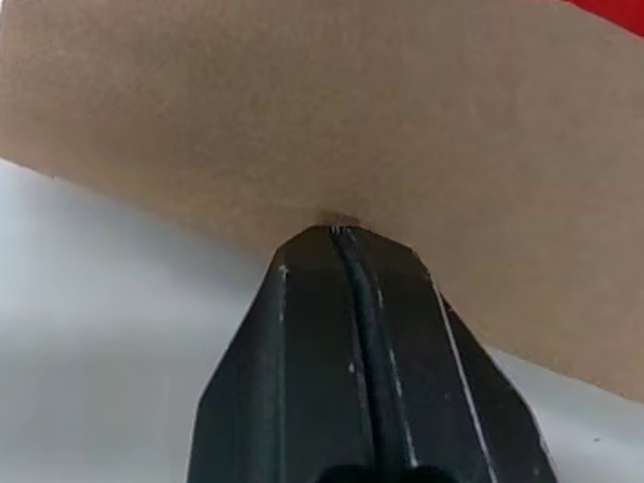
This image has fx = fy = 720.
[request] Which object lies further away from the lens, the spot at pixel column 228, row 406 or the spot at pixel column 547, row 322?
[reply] spot at pixel column 547, row 322
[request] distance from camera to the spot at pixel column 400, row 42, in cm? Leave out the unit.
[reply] 7.8
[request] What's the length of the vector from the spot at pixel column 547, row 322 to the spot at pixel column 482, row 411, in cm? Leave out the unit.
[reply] 3.9
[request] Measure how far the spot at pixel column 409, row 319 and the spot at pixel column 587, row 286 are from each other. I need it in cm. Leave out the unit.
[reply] 3.5
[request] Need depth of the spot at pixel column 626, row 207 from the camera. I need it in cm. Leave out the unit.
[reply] 8.6
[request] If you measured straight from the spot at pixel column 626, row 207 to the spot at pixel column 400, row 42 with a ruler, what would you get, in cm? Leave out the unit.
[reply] 3.3
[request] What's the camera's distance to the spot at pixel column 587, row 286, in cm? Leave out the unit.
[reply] 9.4
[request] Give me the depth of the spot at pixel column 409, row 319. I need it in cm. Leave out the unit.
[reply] 7.1
